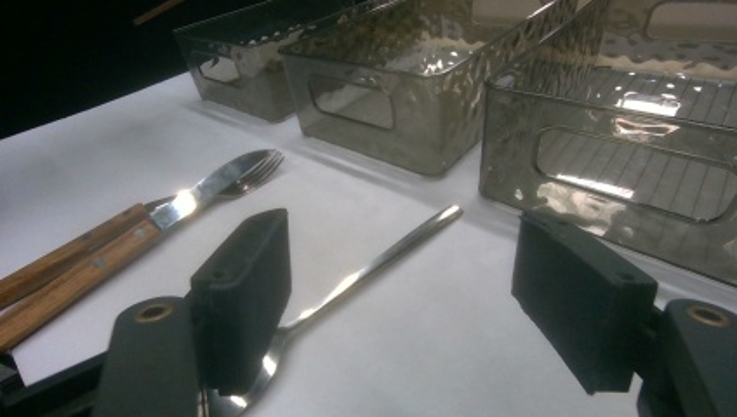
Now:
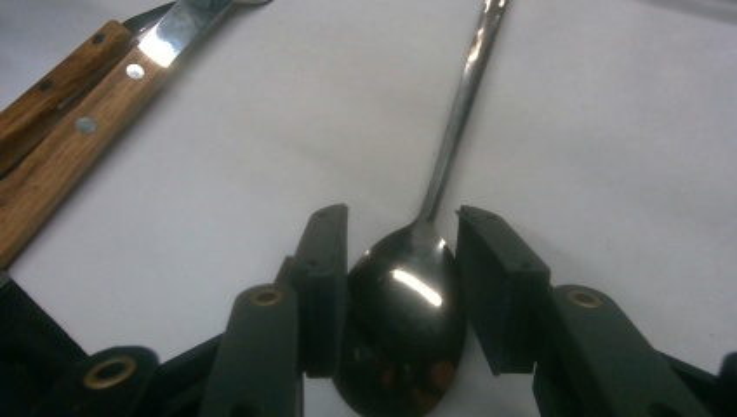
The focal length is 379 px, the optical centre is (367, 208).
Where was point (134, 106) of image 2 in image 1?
[132, 254]
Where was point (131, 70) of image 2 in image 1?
[137, 232]
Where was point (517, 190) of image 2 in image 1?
[337, 329]
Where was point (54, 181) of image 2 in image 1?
[65, 294]
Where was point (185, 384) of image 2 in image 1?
on the gripper
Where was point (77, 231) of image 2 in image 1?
[65, 328]
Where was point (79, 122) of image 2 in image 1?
[95, 260]
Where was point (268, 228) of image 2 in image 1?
hidden
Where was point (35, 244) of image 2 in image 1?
[36, 334]
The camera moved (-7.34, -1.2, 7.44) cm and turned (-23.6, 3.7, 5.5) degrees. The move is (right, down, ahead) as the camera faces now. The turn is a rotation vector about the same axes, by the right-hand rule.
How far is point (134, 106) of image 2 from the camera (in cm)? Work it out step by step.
Same point in image 1: (132, 254)
Lens distortion: small
Without the rotation = (132, 254) rotated by (23.6, -3.7, -5.5) degrees = (88, 119)
Parallax in x = 88 - 134 = -46 px
Pixels from centre = 88 - 367 = -279 px
Depth = (focal length * move right - pixels from centre * move ahead) / parallax = (379 * (-7.34) - (-279) * 7.44) / (-46) = (-2781.86 - (-2075.76)) / (-46) = -706.1 / (-46) = 15.3 cm
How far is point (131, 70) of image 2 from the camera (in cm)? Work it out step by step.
Same point in image 1: (137, 232)
Lens distortion: small
Without the rotation = (137, 232) rotated by (23.6, -3.7, -5.5) degrees = (85, 94)
Parallax in x = 85 - 131 = -46 px
Pixels from centre = 85 - 367 = -282 px
Depth = (focal length * move right - pixels from centre * move ahead) / parallax = (379 * (-7.34) - (-282) * 7.44) / (-46) = (-2781.86 - (-2098.08)) / (-46) = -683.78 / (-46) = 14.9 cm
